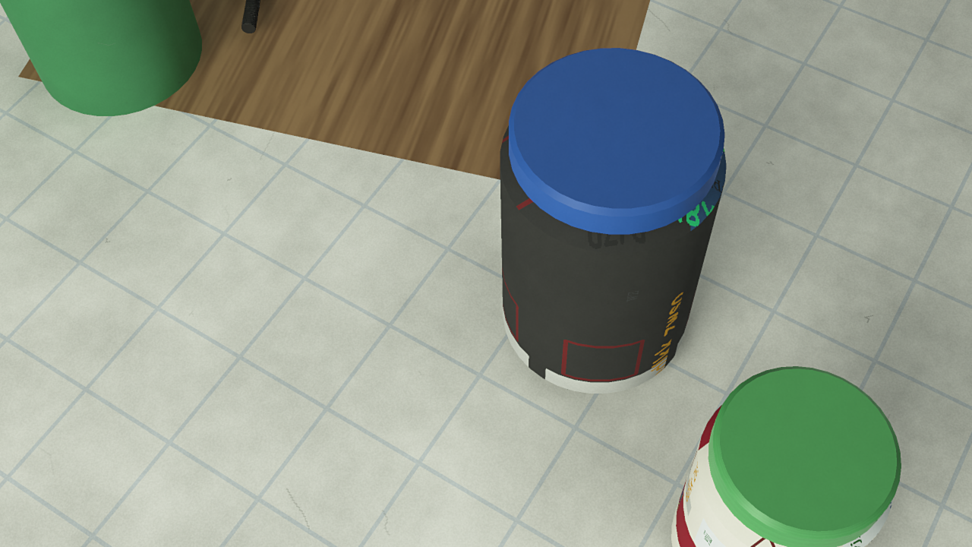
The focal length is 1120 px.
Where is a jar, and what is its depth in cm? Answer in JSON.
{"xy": [607, 215], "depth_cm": 38.6}
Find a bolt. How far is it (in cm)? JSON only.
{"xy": [250, 16], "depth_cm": 61.4}
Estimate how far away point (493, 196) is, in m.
0.56
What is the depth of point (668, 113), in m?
0.41
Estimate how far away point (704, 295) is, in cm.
52.9
